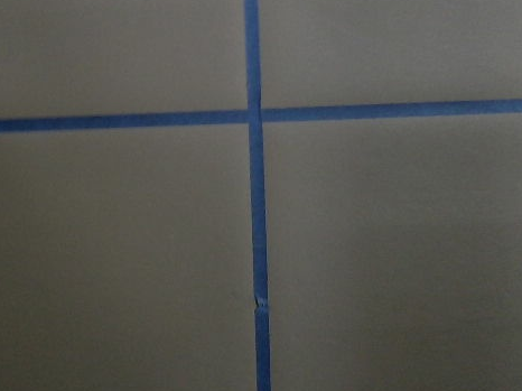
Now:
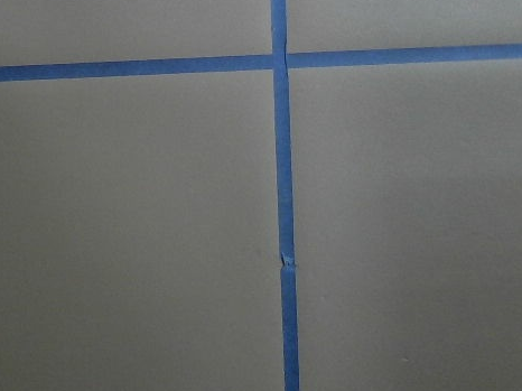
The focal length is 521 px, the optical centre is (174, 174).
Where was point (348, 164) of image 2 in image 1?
[318, 212]
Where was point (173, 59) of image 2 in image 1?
[154, 114]
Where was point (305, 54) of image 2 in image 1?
[278, 109]
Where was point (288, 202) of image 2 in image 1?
[262, 247]
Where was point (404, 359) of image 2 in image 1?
out of view
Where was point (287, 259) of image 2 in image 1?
[261, 301]
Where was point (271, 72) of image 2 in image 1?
[247, 126]
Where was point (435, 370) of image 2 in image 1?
out of view
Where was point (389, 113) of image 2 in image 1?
[357, 165]
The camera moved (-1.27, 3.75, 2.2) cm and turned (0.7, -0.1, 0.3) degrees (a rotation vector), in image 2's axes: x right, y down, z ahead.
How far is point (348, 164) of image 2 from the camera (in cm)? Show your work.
In image 1: (318, 212)
Lens distortion: small
With the camera's turn undone = (318, 212) rotated by (-0.7, 0.1, -0.3) degrees = (319, 218)
Parallax in y = 218 - 164 = 54 px
Pixels from centre = 218 - 174 = 44 px
Depth = (focal length × move down - pixels from centre × move ahead) / parallax = (521 × 3.75 - 44 × 2.2) / 54 = (1953.75 - 96.8) / 54 = 1856.95 / 54 = 34.4 cm
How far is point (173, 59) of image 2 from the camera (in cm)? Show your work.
In image 1: (154, 114)
Lens distortion: small
With the camera's turn undone = (154, 114) rotated by (-0.7, 0.1, -0.3) degrees = (155, 121)
Parallax in y = 121 - 59 = 62 px
Pixels from centre = 121 - 174 = -53 px
Depth = (focal length × move down - pixels from centre × move ahead) / parallax = (521 × 3.75 - (-53) × 2.2) / 62 = (1953.75 - (-116.6)) / 62 = 2070.35 / 62 = 33.4 cm
